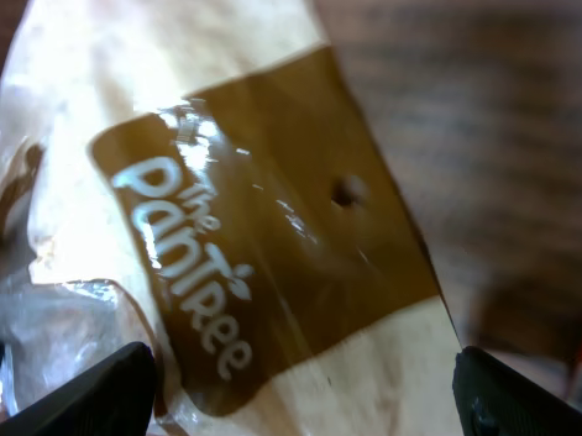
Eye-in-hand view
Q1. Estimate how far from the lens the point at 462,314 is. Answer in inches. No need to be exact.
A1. 4 in

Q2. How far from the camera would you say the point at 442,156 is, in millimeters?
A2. 90 mm

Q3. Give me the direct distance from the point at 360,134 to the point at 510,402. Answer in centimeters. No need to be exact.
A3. 6 cm

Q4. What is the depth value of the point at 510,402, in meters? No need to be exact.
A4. 0.07 m

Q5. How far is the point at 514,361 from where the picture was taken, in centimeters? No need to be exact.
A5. 10 cm

